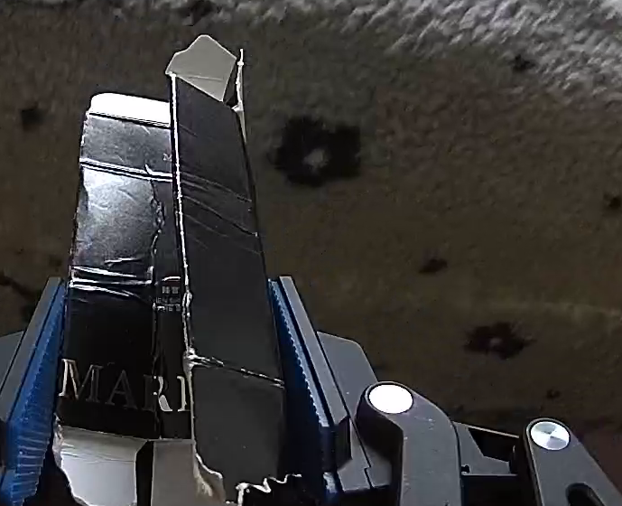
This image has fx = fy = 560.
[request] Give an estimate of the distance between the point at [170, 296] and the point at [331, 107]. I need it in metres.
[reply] 0.094 m or so.
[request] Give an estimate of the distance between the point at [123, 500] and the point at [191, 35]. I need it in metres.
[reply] 0.139 m or so.
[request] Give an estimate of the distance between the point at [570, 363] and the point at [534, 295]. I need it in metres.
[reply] 0.058 m or so.
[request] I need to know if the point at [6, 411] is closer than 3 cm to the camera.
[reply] Nope.
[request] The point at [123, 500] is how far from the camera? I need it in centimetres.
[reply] Close to 8.6 cm.
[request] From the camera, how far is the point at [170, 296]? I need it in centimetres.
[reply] About 10.4 cm.
